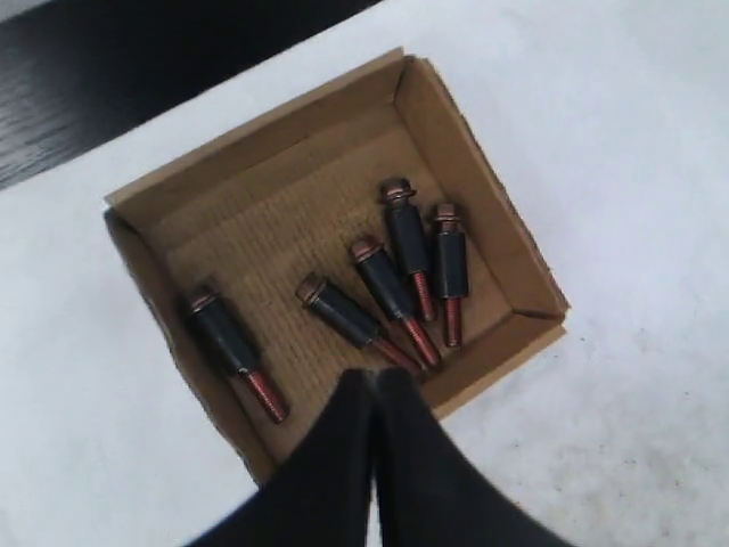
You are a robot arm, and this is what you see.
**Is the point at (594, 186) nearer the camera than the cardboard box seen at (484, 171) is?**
Nope.

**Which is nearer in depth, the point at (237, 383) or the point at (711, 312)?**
the point at (237, 383)

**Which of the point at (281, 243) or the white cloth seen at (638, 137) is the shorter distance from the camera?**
It looks like the point at (281, 243) is nearer.

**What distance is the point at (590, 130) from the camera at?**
The point at (590, 130) sits about 33.4 centimeters away.

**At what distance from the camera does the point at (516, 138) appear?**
It's about 32.4 centimeters away.

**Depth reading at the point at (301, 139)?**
The point at (301, 139) sits about 29.7 centimeters away.

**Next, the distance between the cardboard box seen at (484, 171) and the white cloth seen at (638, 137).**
I'd say 12.6 centimeters.

